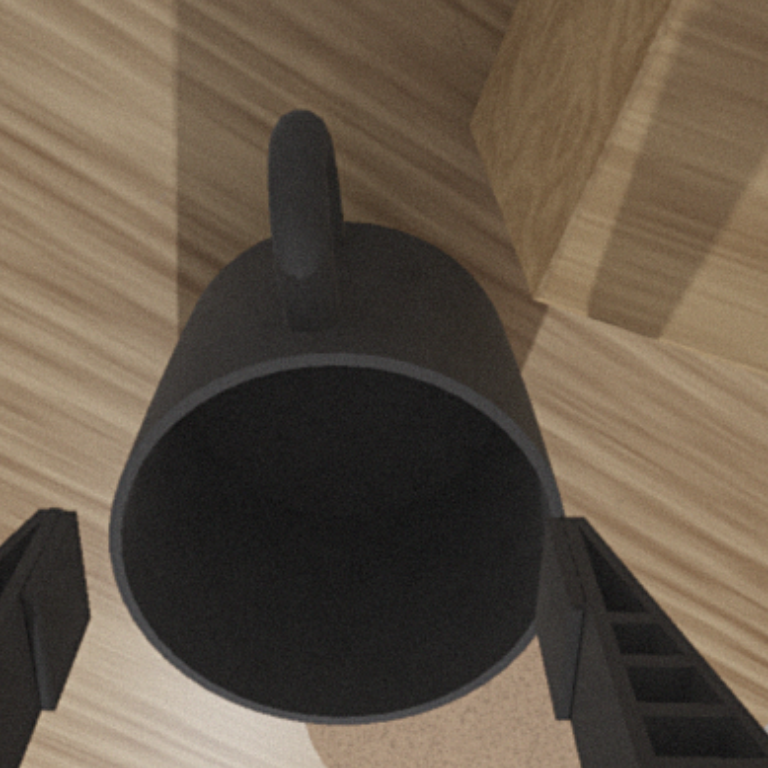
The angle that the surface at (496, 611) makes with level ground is 90°.
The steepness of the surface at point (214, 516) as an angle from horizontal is 88°.
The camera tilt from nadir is 27°.
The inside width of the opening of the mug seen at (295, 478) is 7.7 cm.
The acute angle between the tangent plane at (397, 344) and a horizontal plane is 90°.
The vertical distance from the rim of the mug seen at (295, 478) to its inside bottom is 6.7 cm.
